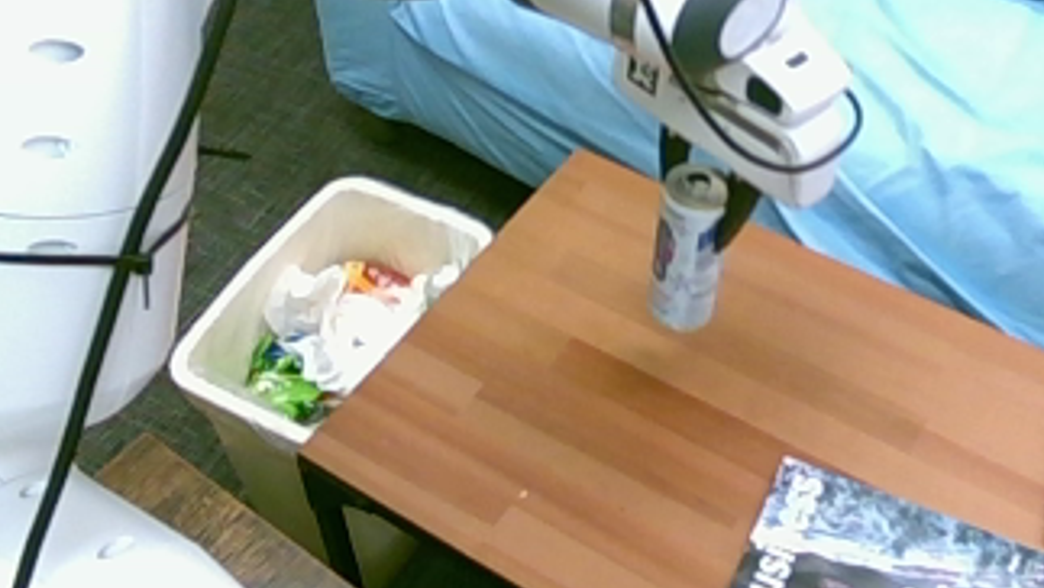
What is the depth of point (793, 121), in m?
0.874
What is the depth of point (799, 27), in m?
0.891
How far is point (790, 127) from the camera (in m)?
0.876
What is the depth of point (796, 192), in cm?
91.2
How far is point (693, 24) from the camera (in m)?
0.763
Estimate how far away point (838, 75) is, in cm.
88.1
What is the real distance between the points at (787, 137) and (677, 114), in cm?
11.5
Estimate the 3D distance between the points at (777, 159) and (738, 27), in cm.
15.1
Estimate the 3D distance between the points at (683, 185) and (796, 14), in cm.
19.3
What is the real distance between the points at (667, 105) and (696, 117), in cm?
3.0
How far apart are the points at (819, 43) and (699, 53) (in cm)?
14.3
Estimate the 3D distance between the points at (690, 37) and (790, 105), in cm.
12.3
